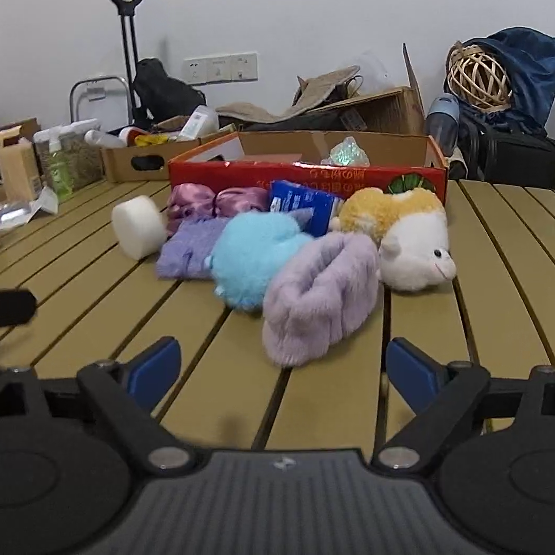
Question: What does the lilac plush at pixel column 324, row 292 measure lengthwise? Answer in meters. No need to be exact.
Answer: 0.09 m

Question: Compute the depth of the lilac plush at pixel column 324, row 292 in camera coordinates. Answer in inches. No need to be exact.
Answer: 9 in

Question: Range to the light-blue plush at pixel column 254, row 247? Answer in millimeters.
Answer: 292 mm

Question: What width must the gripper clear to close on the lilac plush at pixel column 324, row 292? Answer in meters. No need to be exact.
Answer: 0.06 m

